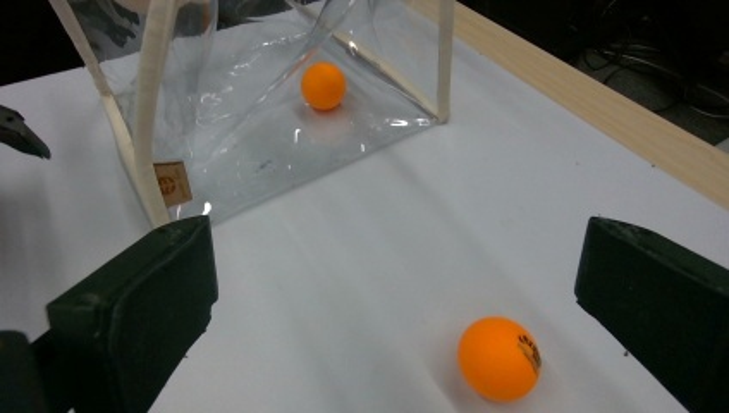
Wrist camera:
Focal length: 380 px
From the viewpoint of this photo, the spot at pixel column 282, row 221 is 26.8 cm away.
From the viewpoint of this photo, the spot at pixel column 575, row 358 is 20.7 cm away.
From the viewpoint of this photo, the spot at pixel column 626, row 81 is 142.9 cm away.
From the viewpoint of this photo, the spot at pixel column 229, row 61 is 39.6 cm away.
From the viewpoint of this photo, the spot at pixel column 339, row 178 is 29.3 cm away.
